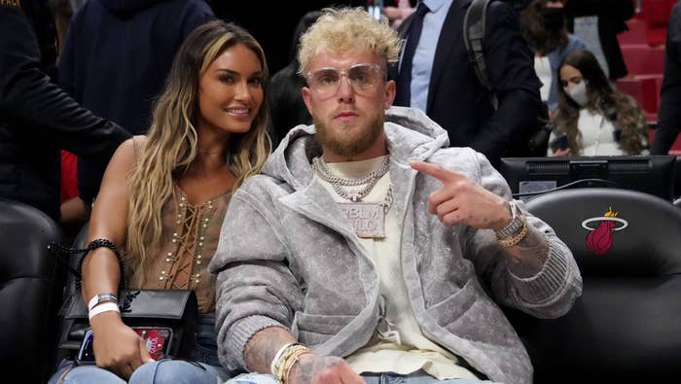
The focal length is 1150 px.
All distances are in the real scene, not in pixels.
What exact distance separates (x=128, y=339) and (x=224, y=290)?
1.03ft

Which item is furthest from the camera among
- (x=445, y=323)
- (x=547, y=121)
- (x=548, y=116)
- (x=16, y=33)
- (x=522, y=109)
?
(x=548, y=116)

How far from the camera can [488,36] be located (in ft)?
16.5

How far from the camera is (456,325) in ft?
10.9

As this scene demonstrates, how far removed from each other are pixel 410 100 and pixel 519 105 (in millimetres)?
506

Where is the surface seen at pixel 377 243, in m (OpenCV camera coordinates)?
(0.11, 0.15, 3.47)

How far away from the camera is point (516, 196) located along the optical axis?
13.5ft

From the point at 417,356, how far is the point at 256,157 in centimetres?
103

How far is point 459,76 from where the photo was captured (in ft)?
16.5

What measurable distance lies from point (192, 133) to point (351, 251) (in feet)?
2.71

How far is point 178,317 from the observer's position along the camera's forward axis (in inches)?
134

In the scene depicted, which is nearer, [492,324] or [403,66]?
[492,324]

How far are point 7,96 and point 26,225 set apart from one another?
696mm

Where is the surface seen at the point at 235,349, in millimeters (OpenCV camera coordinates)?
(-300, 452, 3309)

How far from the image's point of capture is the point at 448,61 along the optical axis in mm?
5043

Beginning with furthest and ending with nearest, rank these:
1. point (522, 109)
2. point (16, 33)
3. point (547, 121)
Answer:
point (547, 121)
point (522, 109)
point (16, 33)

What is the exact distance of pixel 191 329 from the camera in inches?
138

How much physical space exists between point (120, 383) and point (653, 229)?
1.68 meters

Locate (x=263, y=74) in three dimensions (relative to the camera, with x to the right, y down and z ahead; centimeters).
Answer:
(-27, -41, 404)

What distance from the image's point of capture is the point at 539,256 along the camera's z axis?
326cm

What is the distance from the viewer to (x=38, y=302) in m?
3.66

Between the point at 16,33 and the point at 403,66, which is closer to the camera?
the point at 16,33

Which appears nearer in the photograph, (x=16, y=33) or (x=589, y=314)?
(x=589, y=314)
